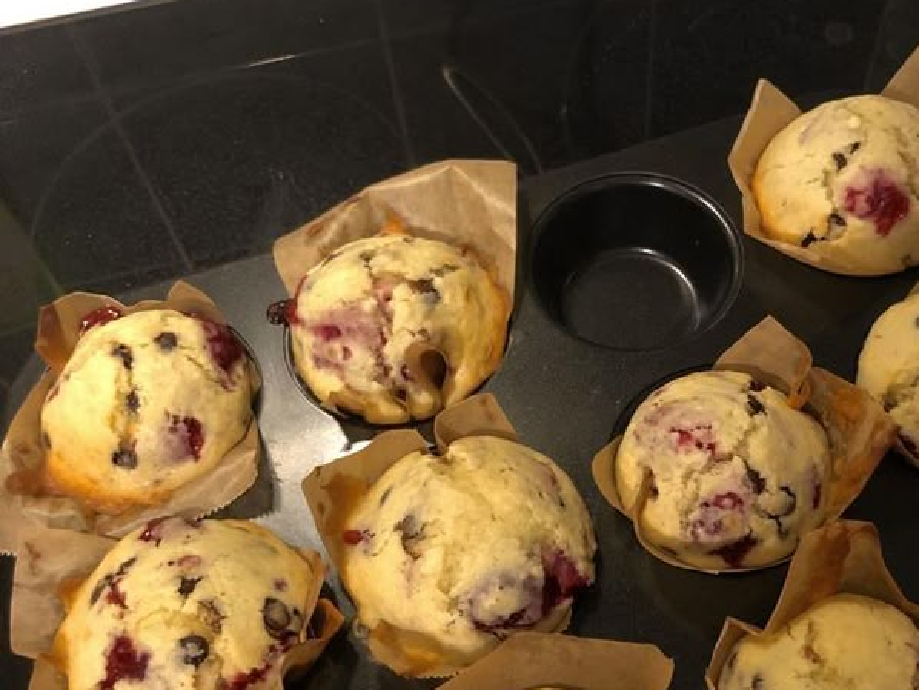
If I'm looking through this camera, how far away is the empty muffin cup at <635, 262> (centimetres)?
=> It's 58.7 cm away.
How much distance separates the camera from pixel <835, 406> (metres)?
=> The depth is 0.516 m.
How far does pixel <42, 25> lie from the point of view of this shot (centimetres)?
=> The camera is 59.7 cm from pixel <42, 25>.
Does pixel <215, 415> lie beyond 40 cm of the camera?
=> Yep
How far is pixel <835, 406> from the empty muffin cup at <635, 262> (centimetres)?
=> Roughly 10.5 cm.
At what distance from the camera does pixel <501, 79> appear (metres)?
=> Approximately 0.591 m.
